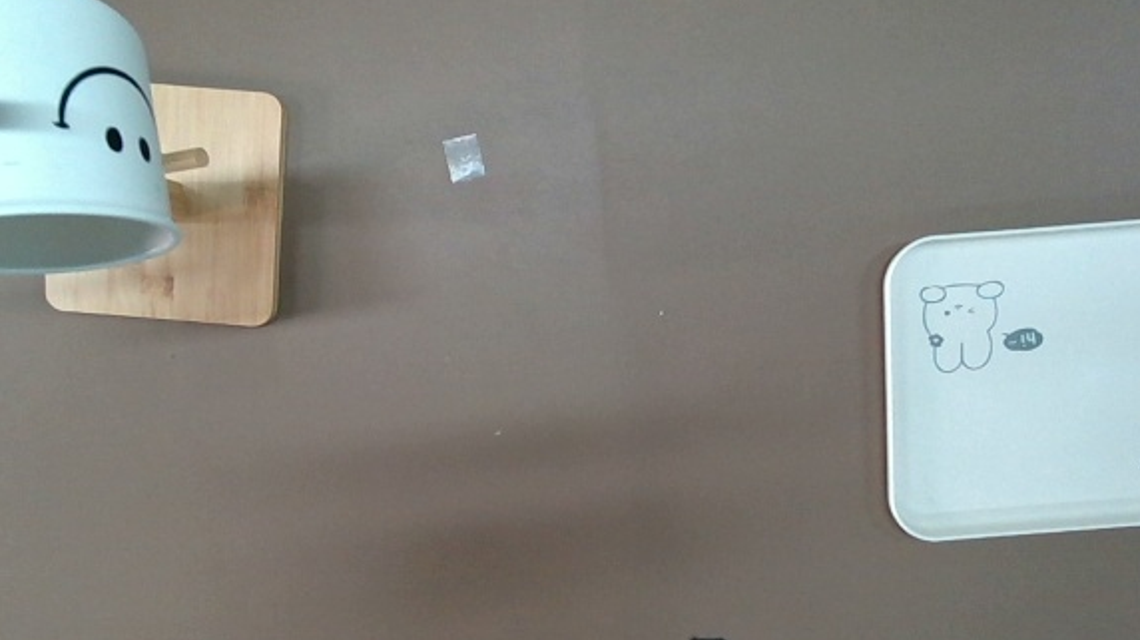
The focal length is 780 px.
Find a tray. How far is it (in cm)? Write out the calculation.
Position in the image: (1015, 329)
Endpoints: (1014, 232), (1019, 533)
Size in the image = sqrt((1019 - 1014)^2 + (533 - 232)^2) = 301 px
True size ≈ 21.7 cm
Depth = focal length * true size / size in the image = 780 * 21.7 / 301 = 56.2 cm
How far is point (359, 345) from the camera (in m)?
0.550
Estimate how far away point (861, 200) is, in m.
0.536
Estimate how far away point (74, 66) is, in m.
0.268
